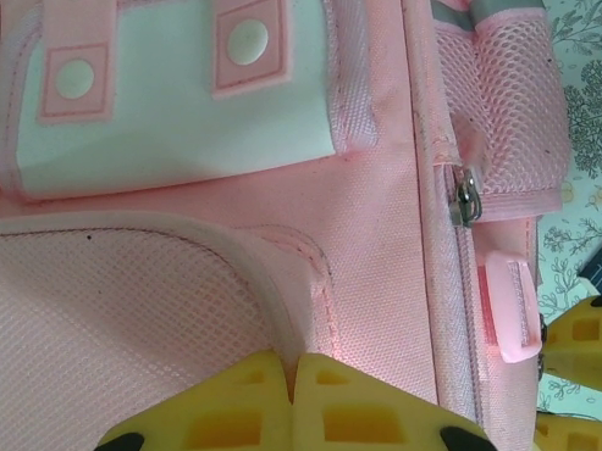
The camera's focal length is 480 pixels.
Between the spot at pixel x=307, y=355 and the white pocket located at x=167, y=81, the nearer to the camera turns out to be the spot at pixel x=307, y=355.
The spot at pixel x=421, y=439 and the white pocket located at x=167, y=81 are 0.12 metres apart.
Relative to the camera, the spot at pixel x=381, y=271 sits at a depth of 0.14 metres.
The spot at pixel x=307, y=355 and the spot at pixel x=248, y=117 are 0.07 metres apart.
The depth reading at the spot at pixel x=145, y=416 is 0.07 metres.
